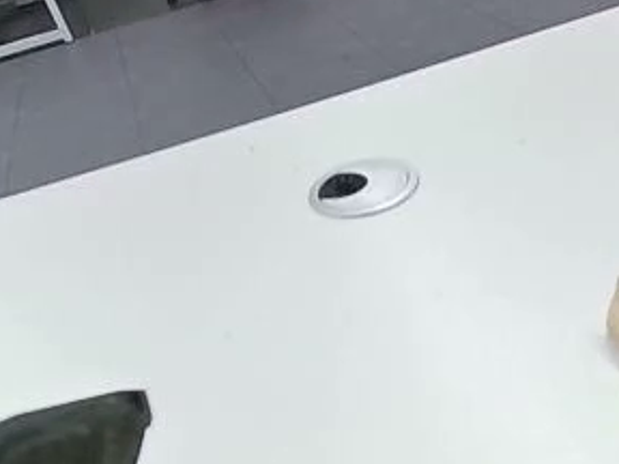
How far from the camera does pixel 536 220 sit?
1.114 feet

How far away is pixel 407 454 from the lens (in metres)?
0.226

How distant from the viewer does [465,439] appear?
22.7 centimetres

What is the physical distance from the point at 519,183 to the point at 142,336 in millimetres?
220

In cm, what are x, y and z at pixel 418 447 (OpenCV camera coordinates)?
(4.0, 7.9, 22.8)

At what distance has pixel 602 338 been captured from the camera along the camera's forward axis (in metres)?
0.257

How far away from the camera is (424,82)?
1.639ft

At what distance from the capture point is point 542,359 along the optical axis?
0.253 metres

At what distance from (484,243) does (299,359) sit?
0.116 metres

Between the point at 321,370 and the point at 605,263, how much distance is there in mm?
142

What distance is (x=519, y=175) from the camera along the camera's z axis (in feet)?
1.244

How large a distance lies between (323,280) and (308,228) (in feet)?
0.165

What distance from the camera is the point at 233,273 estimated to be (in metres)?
0.354

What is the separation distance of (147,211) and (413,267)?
0.611ft

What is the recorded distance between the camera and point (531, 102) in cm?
44.8

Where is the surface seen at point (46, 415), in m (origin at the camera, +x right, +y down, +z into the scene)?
(-0.031, 0.022, 0.077)

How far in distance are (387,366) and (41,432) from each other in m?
0.210

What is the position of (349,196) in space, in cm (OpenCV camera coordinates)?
(2.4, -2.0, 39.4)
